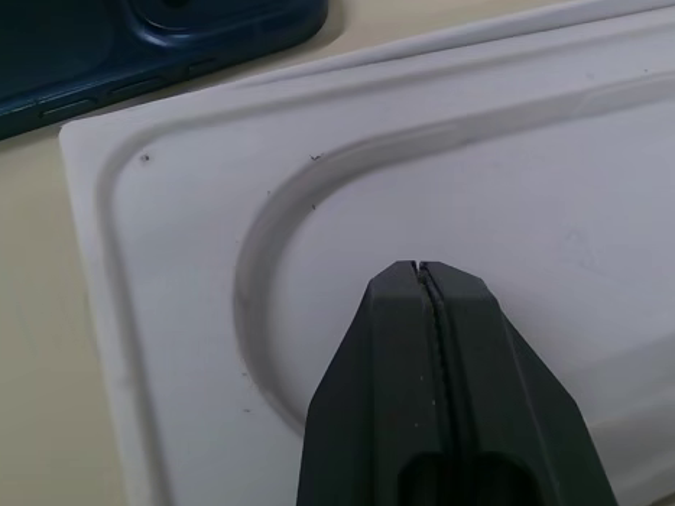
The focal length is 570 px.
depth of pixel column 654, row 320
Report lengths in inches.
Approximately 4.1 inches
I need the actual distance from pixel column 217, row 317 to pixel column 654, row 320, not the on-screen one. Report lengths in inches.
Approximately 3.1 inches
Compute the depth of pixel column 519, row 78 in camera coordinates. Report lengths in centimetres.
Approximately 11.6 centimetres
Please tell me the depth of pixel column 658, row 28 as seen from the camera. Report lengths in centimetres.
Approximately 12.2 centimetres
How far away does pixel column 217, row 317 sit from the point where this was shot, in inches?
Approximately 3.8 inches
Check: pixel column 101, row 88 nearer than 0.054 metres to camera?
No
